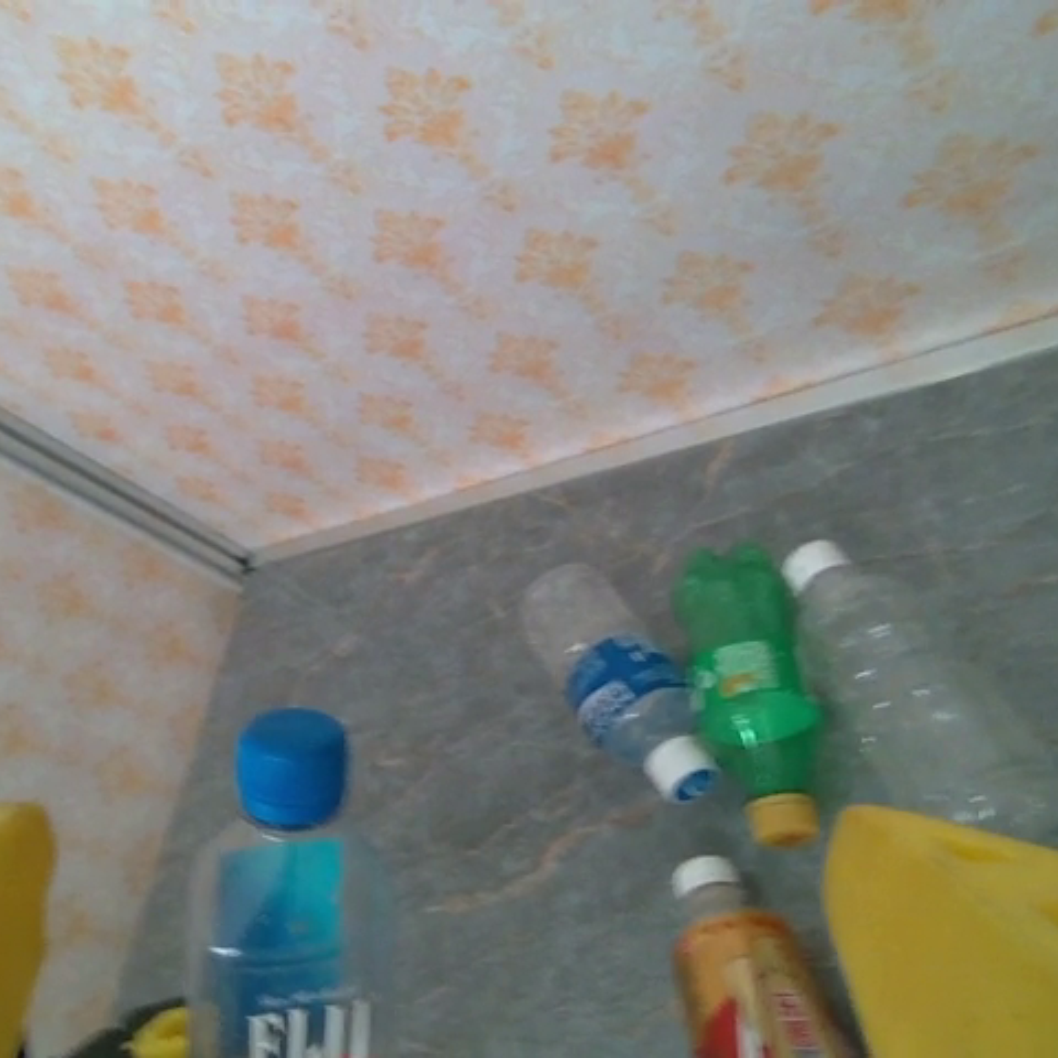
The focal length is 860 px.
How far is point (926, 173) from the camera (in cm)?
43.7
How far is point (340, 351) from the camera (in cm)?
65.6
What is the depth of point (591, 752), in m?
0.540
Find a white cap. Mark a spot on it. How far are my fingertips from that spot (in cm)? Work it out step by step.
Where the fingertips would meet: at (444, 845), depth ≈ 9.3 cm
White cap: at (816, 556), depth ≈ 45.1 cm
Ahead = object depth − fingertip depth = 45.1 − 9.3 = 35.8 cm
Right of the fingertips ≈ 19.7 cm
Down from the fingertips ≈ -1.7 cm
Straight-line distance = √(ahead² + right² + down²) = √(35.8² + 19.7² + (-1.7)²) = 40.9 cm
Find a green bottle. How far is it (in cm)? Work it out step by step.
Position in the image: (757, 721)
Opposite edges: (726, 553), (784, 845)
Apparent span = √((784 − 726)² + (845 − 553)²) = 298 px
True span ≈ 15.6 cm
Depth = focal length × true span / apparent span = 860 × 15.6 / 298 = 45.0 cm
